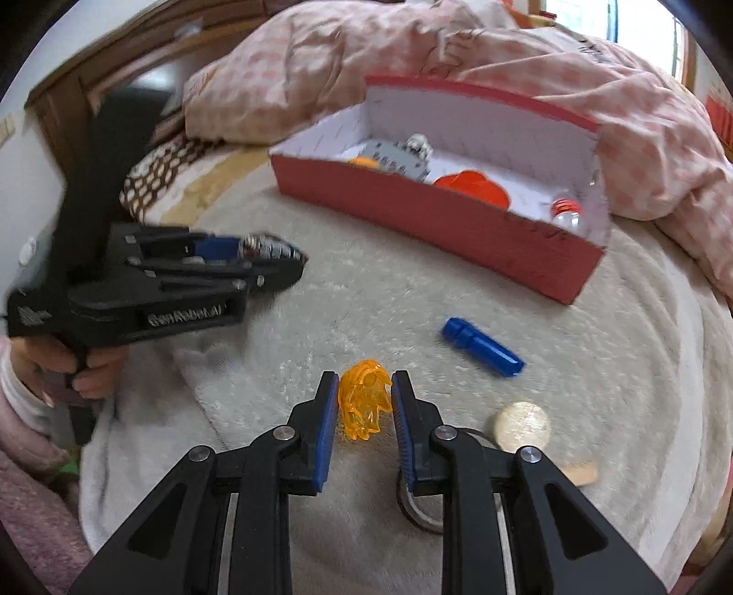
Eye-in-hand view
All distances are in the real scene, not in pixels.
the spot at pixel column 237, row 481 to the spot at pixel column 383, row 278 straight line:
14.6 centimetres
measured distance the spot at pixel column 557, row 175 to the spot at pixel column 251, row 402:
33.3 centimetres
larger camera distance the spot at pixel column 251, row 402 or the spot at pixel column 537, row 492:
The spot at pixel column 251, row 402
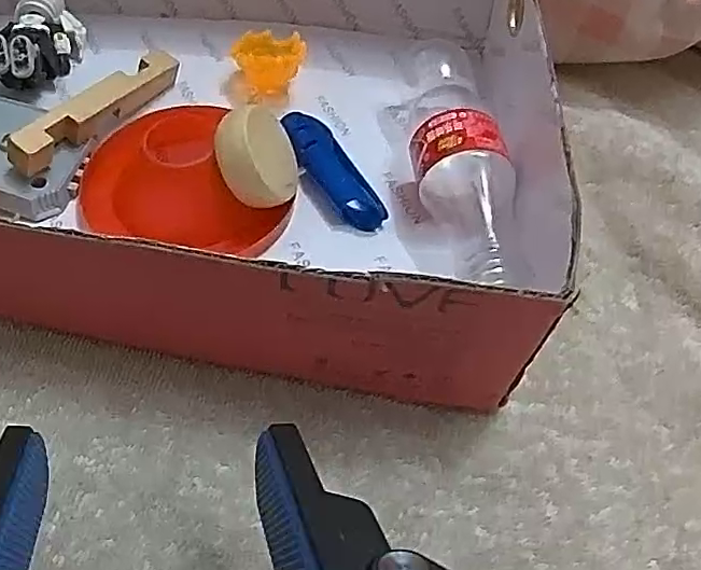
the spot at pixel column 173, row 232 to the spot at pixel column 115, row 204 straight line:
2.3 centimetres
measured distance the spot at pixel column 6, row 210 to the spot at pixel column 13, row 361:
5.6 centimetres
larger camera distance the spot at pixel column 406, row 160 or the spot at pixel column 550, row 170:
The spot at pixel column 406, row 160
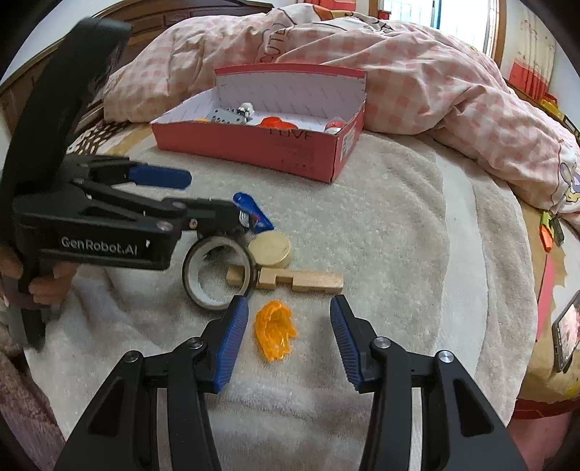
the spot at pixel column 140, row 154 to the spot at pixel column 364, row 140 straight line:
34.1 centimetres
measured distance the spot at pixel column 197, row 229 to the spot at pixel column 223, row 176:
12.7 centimetres
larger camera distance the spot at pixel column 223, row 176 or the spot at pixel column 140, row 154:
The spot at pixel column 140, row 154
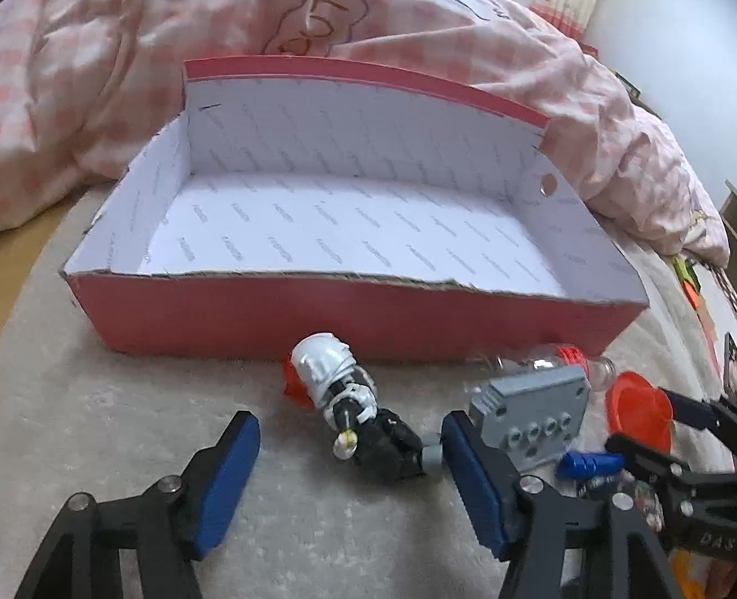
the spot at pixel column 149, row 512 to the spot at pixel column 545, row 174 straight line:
30.5 centimetres
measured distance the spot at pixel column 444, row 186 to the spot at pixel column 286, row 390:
21.5 centimetres
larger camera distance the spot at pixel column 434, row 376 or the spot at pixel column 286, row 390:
The spot at pixel column 434, row 376
